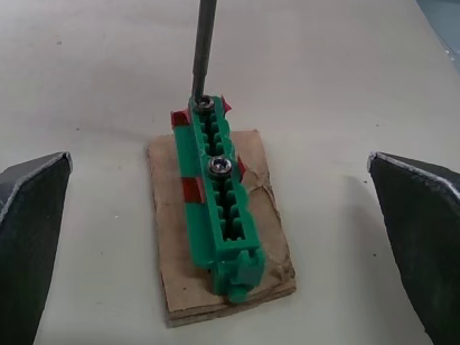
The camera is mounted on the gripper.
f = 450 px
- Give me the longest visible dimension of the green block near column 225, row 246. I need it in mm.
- Approx. 46mm
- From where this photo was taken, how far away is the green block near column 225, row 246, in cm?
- Approx. 8.2cm
